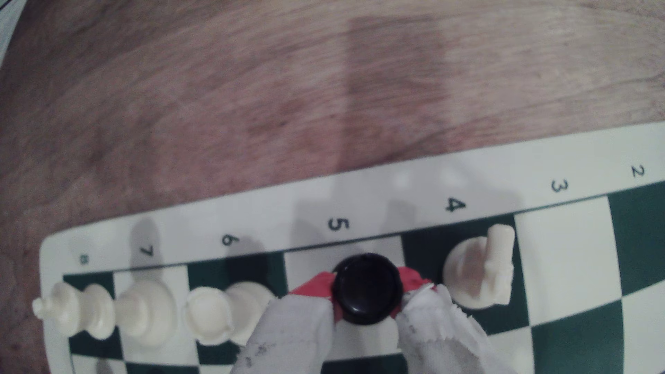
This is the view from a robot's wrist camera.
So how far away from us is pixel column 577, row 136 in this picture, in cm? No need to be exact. Roughly 13 centimetres
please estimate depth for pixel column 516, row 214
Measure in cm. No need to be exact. Roughly 13 centimetres
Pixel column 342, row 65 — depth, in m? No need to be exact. Roughly 0.15 metres
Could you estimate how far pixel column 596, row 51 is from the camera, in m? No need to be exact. Roughly 0.14 metres
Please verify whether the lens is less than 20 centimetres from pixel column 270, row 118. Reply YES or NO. YES
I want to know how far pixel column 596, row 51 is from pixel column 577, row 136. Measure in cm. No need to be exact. Roughly 4 centimetres
